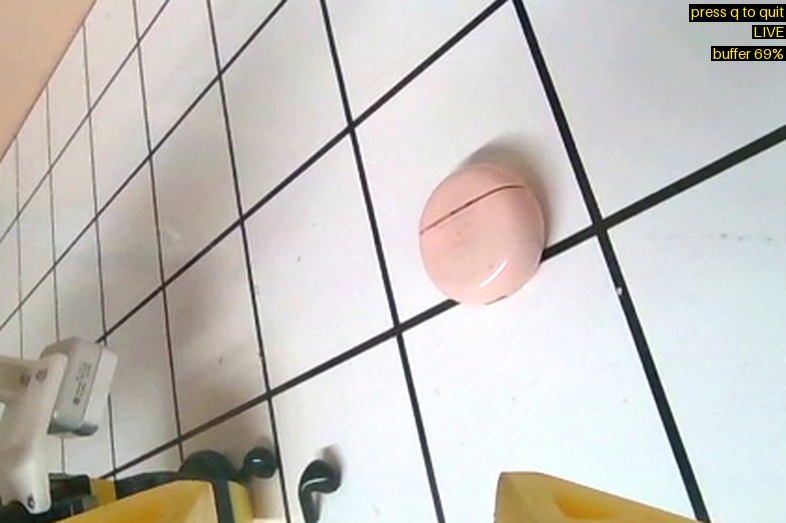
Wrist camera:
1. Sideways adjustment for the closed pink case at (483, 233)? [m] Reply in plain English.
0.047m right, approximately.
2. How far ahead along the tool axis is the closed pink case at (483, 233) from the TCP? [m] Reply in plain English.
0.159m ahead.
